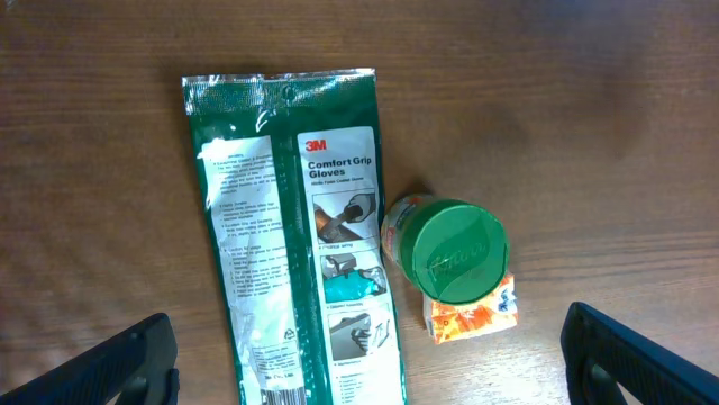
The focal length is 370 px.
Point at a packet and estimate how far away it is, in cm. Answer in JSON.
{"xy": [285, 128], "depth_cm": 27.2}
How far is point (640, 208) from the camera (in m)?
0.346
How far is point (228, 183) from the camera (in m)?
0.267
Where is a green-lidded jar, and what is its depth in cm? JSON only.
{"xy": [445, 241], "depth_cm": 22.5}
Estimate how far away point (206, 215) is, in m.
0.270
